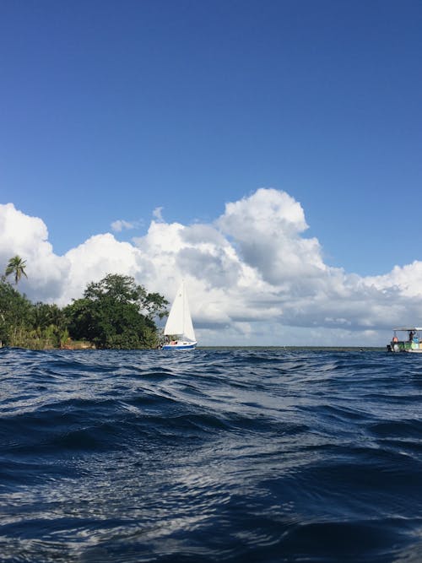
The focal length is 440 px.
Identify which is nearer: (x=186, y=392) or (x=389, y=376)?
(x=186, y=392)

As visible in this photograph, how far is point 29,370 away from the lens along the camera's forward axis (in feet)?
47.6

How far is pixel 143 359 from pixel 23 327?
3533 centimetres

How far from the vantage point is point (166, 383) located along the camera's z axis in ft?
38.9

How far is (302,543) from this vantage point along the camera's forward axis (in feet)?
9.37

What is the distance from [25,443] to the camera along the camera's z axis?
550 centimetres

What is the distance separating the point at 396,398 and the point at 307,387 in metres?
2.45

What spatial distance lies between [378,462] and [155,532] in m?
2.91

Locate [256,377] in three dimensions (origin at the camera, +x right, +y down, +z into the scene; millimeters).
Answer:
(1476, 3145, 14281)

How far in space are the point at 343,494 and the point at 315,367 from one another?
1573 centimetres

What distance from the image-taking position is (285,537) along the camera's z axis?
292 centimetres

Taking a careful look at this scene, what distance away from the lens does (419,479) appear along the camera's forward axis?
4398mm

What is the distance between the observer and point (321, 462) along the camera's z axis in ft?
15.5

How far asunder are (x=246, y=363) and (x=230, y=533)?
18716 millimetres

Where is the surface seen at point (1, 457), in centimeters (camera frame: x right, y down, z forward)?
(-238, 200, 496)

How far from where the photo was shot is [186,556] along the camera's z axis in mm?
2650

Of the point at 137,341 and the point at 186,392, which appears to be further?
the point at 137,341

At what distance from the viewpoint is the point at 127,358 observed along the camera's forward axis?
29.9m

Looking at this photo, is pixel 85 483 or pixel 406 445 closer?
pixel 85 483

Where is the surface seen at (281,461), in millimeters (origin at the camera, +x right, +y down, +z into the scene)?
(772, 1969, 4785)

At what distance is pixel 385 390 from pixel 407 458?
671 centimetres

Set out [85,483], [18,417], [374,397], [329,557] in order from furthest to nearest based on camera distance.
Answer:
[374,397] > [18,417] > [85,483] > [329,557]

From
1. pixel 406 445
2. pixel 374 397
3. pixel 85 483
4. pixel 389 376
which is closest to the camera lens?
pixel 85 483
